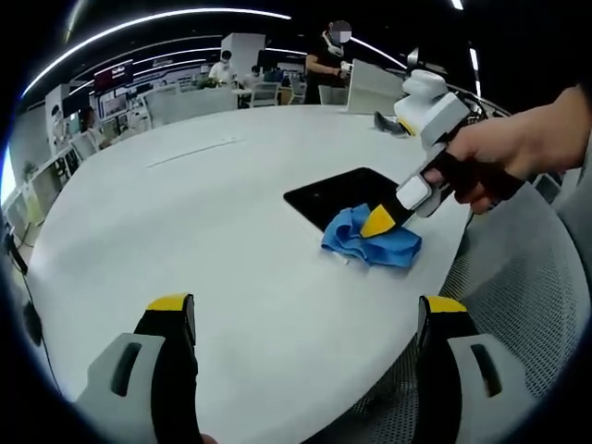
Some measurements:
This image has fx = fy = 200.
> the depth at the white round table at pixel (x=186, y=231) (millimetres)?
245 millimetres
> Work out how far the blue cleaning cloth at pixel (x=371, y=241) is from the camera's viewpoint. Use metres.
0.218 metres
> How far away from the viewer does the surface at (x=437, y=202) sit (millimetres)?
172 millimetres
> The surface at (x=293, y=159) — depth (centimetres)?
44.3 centimetres
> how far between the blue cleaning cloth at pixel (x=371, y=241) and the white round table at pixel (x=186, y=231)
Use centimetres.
24.8 centimetres
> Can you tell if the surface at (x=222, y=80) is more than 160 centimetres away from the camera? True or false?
true
